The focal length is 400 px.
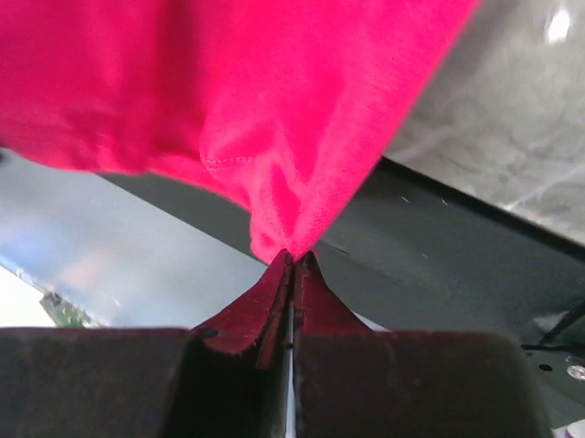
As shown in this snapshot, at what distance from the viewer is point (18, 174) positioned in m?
0.413

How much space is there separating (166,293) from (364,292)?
245 millimetres

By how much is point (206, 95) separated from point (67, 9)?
64 mm

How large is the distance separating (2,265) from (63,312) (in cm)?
18.0

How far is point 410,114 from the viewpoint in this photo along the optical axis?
162 mm

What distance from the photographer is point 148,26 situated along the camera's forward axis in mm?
175

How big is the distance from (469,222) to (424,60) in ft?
0.288

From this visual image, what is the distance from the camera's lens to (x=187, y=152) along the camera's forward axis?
208 mm

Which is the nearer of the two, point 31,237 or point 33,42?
point 33,42

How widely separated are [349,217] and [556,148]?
0.102 metres

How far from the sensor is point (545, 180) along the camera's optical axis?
151 mm

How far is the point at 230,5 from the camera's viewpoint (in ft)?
0.533

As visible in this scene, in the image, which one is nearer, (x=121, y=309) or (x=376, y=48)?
(x=376, y=48)

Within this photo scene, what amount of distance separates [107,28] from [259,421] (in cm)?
17.3

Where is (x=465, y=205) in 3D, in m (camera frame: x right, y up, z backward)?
(0.078, 0.006, -0.177)

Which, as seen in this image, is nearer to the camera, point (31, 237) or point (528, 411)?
point (528, 411)

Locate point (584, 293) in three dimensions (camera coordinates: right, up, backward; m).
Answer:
(0.131, -0.034, -0.173)

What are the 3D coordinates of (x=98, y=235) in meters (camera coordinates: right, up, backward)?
(-0.196, -0.017, -0.410)

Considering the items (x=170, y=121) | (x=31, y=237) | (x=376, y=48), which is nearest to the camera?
(x=376, y=48)

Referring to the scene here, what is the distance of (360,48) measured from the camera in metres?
0.133

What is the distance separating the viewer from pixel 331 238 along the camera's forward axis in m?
0.231

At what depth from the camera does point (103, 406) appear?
0.031 m

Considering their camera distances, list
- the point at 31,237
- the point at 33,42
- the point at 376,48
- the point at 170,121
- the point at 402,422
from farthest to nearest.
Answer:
the point at 31,237
the point at 170,121
the point at 33,42
the point at 376,48
the point at 402,422
